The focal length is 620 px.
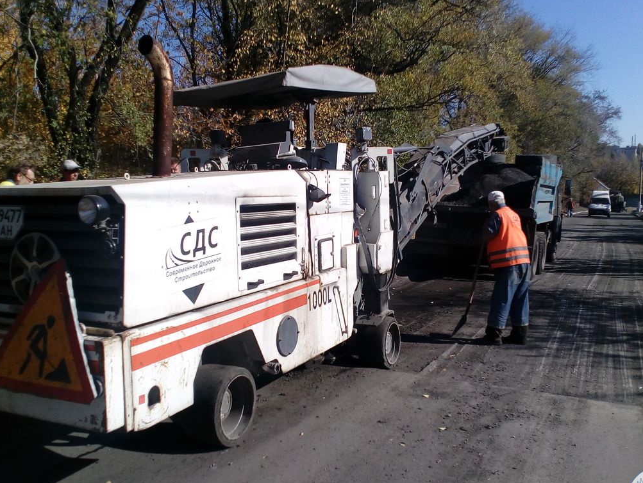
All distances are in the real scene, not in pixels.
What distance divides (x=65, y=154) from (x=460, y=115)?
46.7 ft

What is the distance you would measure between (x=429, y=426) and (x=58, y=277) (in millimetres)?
3054

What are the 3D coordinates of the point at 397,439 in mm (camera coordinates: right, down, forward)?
(582, 1519, 4728)

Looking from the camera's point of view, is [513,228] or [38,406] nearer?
[38,406]

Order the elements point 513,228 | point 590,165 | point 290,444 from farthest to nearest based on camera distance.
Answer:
point 590,165 → point 513,228 → point 290,444

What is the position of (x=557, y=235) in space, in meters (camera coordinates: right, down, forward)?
(6.18, -0.17, 16.21)

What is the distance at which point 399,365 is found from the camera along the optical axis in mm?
6648

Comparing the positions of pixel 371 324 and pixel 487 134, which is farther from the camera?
pixel 487 134

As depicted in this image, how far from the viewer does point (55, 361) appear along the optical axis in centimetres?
362

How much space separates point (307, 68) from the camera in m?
5.74

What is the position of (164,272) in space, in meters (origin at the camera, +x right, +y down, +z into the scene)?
(-0.99, 0.19, 3.86)

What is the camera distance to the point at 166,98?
14.9ft

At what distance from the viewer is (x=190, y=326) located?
13.2ft

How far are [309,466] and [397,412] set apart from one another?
4.07 feet

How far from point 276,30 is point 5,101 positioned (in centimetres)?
577

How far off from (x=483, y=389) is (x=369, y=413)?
1.33 metres

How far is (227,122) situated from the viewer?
12304mm

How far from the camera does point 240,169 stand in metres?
6.21

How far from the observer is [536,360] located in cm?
690

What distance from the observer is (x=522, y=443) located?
4.69 meters

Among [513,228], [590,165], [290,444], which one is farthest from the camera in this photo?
[590,165]

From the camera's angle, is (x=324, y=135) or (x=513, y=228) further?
(x=324, y=135)

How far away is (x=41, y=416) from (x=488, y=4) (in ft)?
55.4
